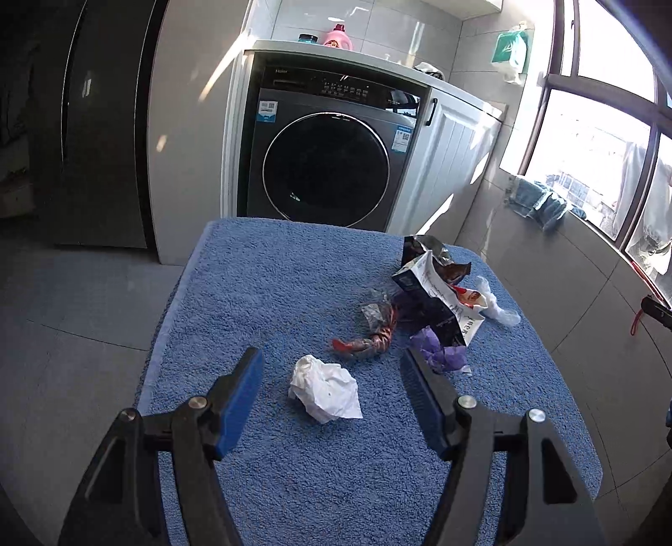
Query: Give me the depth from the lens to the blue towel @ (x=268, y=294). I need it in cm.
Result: about 32.0 centimetres
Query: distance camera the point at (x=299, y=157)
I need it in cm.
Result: about 85.9 centimetres
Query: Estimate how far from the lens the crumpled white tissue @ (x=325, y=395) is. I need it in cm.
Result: about 19.7 centimetres
